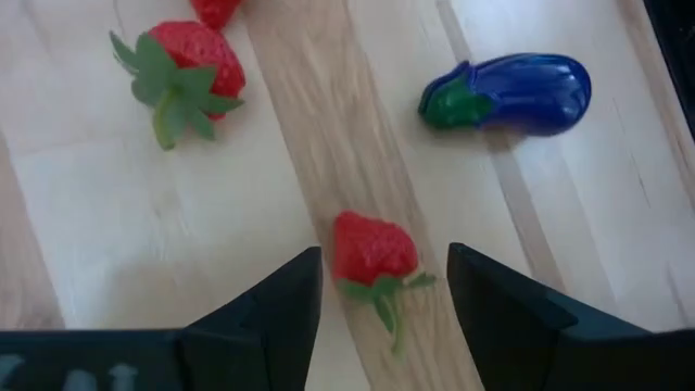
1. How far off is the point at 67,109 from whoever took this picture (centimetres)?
Close to 12.1 cm.
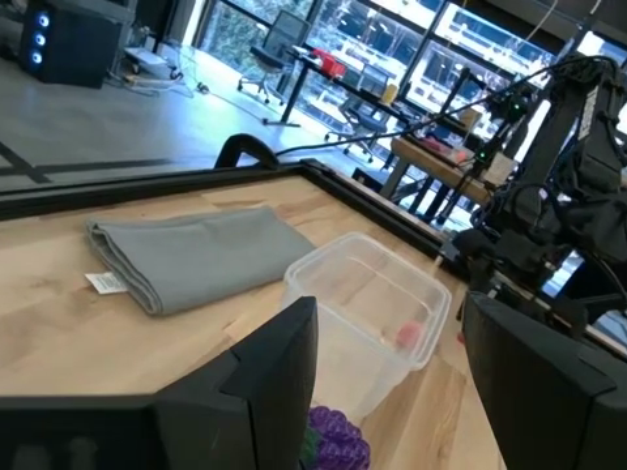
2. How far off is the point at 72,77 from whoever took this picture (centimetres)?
Close to 298.6 cm.
